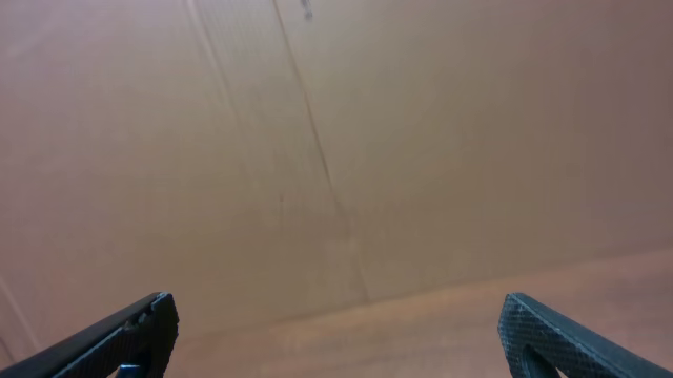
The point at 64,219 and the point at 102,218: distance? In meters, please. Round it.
approx. 0.09 m
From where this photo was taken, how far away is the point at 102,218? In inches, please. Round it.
approx. 28 in
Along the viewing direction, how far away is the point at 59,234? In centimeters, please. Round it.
approx. 72 cm
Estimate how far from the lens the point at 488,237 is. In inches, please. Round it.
approx. 23 in
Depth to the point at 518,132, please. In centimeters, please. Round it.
approx. 55 cm
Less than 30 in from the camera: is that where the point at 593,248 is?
yes
